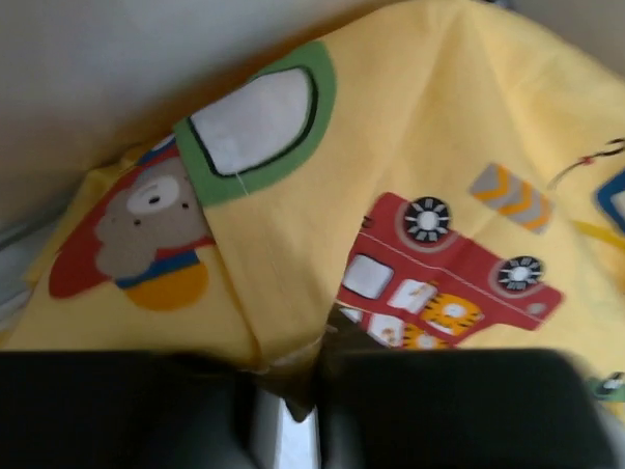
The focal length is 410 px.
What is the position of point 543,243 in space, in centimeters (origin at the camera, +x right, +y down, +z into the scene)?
(9.8, 0.4, 17.1)

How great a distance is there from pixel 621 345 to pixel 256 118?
21.9 centimetres

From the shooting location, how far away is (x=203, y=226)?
0.10 m

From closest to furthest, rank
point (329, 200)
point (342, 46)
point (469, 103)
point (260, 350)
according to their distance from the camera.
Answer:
point (260, 350) → point (329, 200) → point (342, 46) → point (469, 103)

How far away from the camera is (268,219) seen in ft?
0.32

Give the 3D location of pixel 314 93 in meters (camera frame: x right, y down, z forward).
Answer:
(0.001, -0.040, 0.116)

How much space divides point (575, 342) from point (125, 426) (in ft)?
0.73

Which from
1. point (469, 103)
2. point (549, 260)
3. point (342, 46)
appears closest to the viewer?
point (342, 46)

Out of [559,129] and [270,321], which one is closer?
[270,321]

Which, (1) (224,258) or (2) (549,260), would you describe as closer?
(1) (224,258)

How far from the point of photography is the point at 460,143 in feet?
0.51

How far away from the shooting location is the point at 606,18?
0.612ft

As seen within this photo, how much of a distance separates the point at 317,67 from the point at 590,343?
0.19m

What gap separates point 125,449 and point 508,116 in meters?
0.17

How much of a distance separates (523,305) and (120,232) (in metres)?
0.17

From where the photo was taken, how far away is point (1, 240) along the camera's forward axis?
0.436 ft

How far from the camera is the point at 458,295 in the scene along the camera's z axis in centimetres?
17.7

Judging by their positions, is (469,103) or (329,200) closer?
(329,200)

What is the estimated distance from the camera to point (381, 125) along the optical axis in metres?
0.12

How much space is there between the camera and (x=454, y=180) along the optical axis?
16.0cm

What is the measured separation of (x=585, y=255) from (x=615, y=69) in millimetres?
93

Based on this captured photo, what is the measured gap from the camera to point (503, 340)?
189 millimetres

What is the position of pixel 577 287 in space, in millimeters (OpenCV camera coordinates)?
(122, 25, 185)
